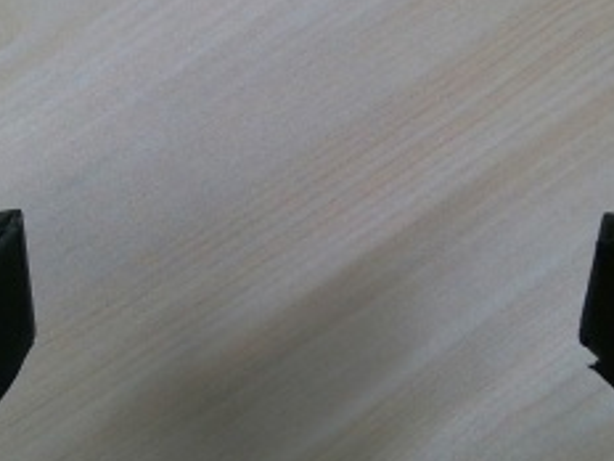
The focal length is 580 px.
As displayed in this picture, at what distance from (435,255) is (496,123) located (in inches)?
1.56

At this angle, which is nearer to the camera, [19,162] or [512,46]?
[19,162]

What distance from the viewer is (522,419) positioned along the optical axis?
0.461 ft

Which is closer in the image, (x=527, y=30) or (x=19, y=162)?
(x=19, y=162)

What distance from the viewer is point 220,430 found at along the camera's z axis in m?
0.132

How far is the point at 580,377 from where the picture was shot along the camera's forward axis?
0.144 meters

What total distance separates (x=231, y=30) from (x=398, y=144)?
0.053 metres

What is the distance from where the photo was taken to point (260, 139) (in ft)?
0.477

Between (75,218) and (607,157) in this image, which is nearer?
(75,218)

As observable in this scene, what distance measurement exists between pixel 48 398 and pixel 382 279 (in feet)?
0.271

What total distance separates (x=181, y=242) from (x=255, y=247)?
0.059ft

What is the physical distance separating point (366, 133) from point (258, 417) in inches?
2.92

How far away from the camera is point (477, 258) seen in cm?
14.6

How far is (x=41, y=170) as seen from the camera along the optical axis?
5.38 inches

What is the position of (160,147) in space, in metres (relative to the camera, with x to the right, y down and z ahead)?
(-0.037, -0.021, 0.142)

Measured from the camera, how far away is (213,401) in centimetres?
13.2

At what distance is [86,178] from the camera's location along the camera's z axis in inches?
5.42

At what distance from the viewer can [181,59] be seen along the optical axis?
14.6 centimetres

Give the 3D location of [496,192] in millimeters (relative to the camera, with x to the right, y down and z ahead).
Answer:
(48, -10, 150)

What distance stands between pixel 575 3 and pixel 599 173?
4.9 cm

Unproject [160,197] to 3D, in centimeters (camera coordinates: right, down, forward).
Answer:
(-3.7, -0.8, 13.9)
